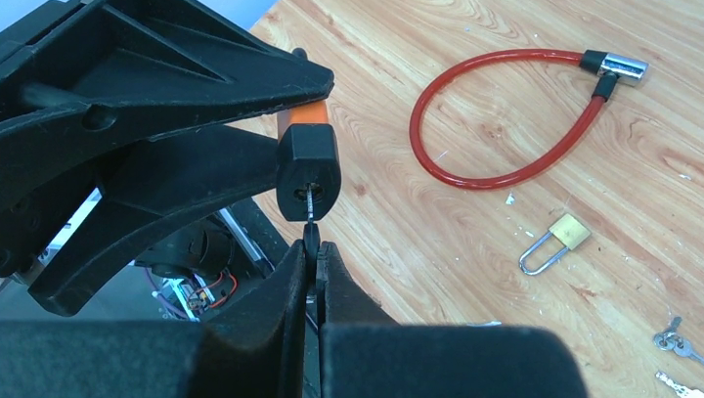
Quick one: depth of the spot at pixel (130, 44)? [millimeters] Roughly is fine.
141
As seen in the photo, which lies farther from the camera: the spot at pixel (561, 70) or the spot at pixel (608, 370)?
spot at pixel (561, 70)
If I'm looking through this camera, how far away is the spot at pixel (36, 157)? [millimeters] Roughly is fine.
109
